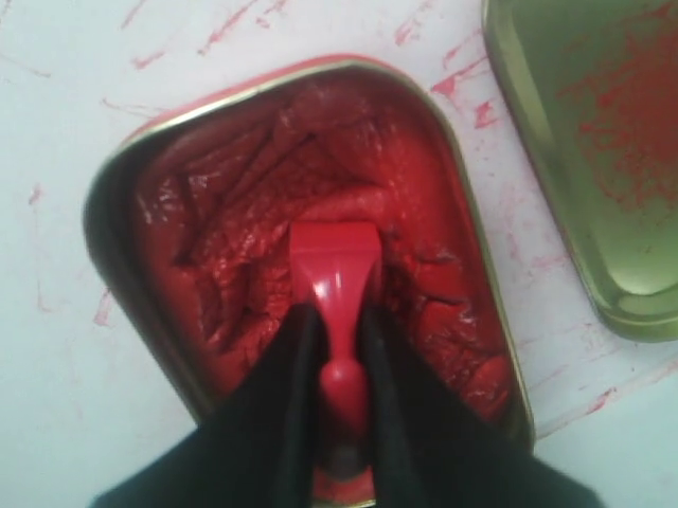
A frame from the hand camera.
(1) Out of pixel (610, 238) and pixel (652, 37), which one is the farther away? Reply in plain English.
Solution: Of pixel (610, 238) and pixel (652, 37), the one sitting further away is pixel (610, 238).
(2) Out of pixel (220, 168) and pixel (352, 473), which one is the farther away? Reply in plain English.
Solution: Of pixel (220, 168) and pixel (352, 473), the one sitting further away is pixel (220, 168).
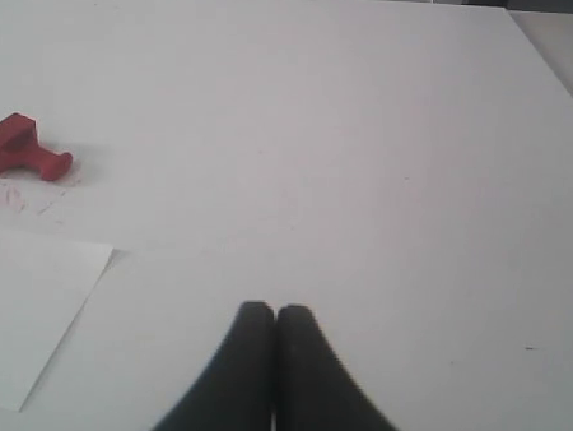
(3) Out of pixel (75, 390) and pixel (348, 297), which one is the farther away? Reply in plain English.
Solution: Of pixel (75, 390) and pixel (348, 297), the one sitting further away is pixel (348, 297).
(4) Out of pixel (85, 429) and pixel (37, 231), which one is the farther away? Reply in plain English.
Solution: Of pixel (85, 429) and pixel (37, 231), the one sitting further away is pixel (37, 231).
